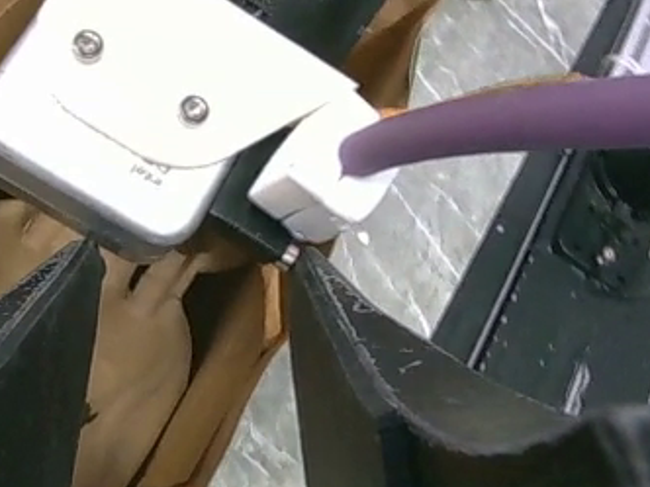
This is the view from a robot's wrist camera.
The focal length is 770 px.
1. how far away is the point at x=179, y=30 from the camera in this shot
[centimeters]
Approx. 12.4 cm.
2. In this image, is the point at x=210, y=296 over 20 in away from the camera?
No.
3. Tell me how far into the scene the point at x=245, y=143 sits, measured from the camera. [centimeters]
Approx. 12.5 cm.
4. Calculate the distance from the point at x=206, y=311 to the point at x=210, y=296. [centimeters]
Approx. 0.6 cm.
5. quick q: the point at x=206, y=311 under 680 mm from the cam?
Yes.
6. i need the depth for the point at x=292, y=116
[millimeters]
Approx. 128 mm.
